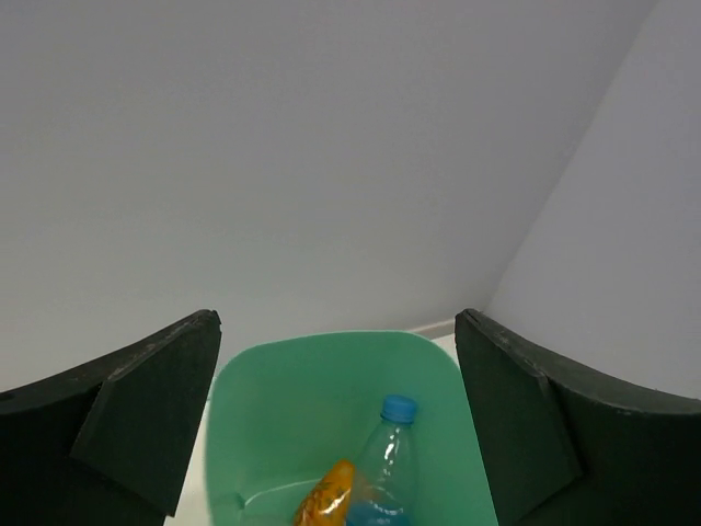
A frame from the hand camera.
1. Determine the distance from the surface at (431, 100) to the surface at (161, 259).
13.0 in
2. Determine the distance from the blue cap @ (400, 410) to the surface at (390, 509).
3.4 in
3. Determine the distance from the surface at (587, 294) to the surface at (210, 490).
22.4 in
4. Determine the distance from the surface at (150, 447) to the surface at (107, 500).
0.7 in
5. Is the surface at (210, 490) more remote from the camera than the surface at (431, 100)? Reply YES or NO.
NO
